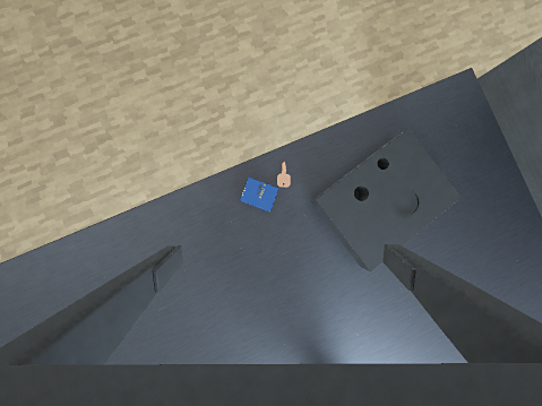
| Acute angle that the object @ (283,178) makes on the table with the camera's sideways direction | 88 deg |
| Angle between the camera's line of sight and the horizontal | 86 deg |
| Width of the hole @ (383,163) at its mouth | 0.02 m |
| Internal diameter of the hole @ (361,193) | 0.03 m |
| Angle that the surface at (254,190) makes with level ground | 0 deg |
